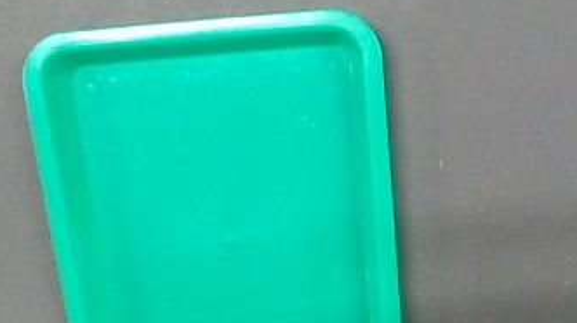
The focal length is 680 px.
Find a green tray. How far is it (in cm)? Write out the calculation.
Pixel: (214, 160)
Edges: (52, 242), (392, 215)
Size in the image = sqrt((392 - 52)^2 + (242 - 215)^2) = 341 px
True size ≈ 26.1 cm
Depth = focal length * true size / size in the image = 680 * 26.1 / 341 = 52.0 cm
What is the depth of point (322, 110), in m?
0.522
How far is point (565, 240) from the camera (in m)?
0.549
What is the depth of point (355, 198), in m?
0.538
